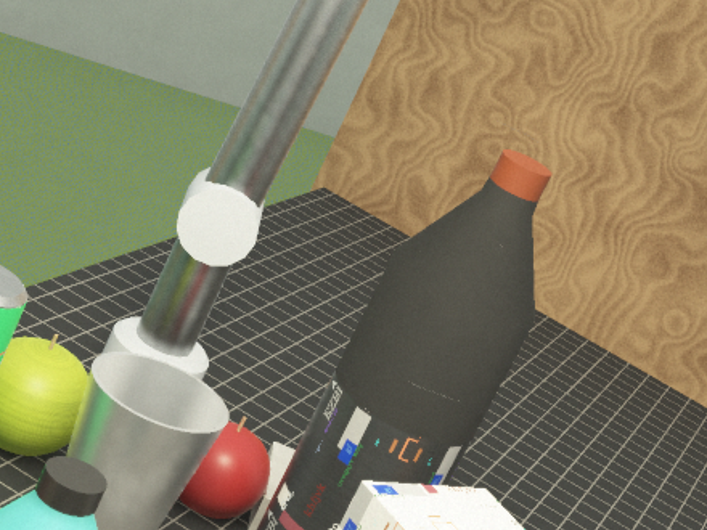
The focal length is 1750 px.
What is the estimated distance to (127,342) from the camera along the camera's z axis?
3.976ft

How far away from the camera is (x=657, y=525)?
1.42 m

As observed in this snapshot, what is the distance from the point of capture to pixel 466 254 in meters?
0.94

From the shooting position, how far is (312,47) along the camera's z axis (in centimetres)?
114.4

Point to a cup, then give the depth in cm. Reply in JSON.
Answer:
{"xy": [142, 444], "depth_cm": 97.4}

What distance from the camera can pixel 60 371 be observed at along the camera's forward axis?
1.06 meters

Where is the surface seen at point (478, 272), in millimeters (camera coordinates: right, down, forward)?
(67, 4, 939)

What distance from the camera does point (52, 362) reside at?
1.06 meters

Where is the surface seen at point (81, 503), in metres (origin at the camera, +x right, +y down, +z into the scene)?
(-0.124, 0.109, 0.805)

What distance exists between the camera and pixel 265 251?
63.12 inches

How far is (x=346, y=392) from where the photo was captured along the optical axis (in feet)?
3.19
